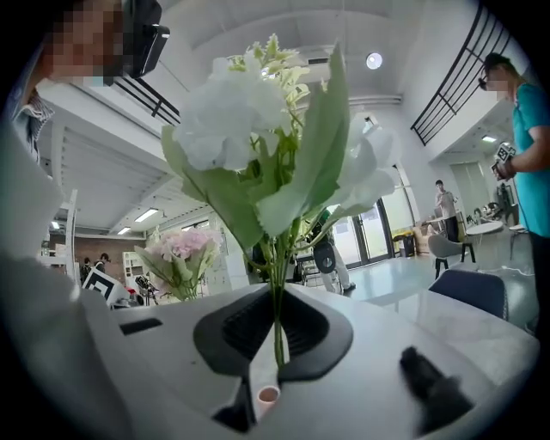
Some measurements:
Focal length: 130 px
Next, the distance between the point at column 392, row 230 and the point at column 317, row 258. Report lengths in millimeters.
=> About 2786 millimeters
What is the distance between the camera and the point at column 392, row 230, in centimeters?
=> About 294.5 centimeters
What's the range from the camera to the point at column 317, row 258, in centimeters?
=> About 191.8 centimeters
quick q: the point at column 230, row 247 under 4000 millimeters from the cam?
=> Yep
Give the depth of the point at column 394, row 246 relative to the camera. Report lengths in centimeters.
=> About 279.4 centimeters
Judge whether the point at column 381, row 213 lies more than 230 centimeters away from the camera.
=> Yep
